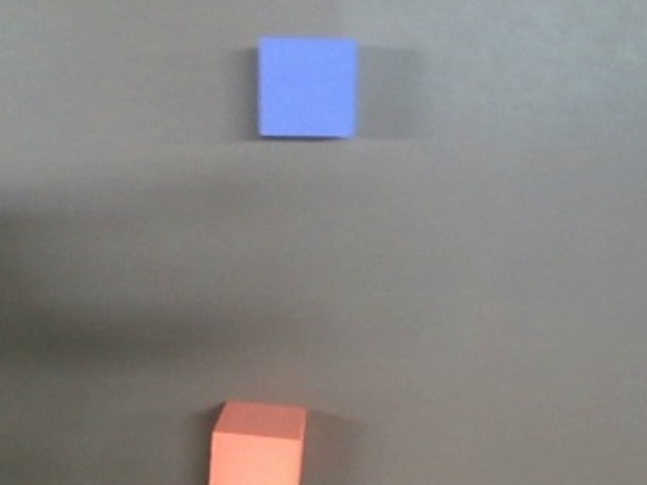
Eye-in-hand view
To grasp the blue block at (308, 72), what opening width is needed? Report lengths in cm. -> 5.9 cm
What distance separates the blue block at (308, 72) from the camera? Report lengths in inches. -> 18.8 in
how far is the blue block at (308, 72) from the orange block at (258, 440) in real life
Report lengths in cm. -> 25.2 cm
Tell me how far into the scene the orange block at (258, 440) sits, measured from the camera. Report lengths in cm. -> 54.3 cm
